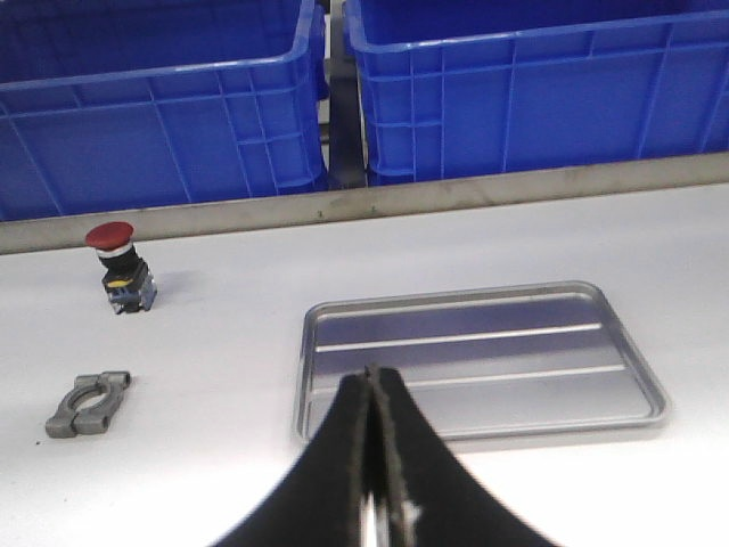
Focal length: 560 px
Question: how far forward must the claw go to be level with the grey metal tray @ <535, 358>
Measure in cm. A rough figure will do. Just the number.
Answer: 25

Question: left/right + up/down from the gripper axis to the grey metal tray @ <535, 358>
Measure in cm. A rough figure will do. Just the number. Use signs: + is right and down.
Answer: 12, 13

